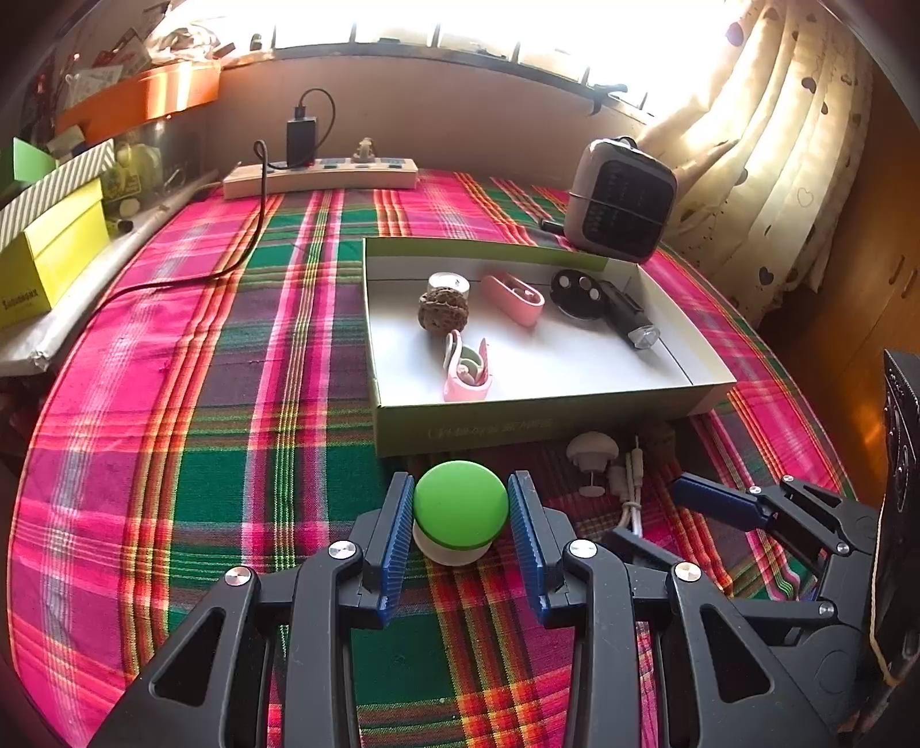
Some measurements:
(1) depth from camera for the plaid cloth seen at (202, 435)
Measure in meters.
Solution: 0.140 m.
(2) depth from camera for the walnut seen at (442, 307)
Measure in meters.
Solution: 0.191 m.
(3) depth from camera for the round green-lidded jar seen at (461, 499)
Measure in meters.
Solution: 0.100 m.
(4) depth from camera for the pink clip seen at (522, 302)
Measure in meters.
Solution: 0.226 m.
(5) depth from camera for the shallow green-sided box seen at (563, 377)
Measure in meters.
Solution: 0.210 m.
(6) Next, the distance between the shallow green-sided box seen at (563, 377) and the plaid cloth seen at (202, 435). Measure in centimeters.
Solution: 20.4 cm.
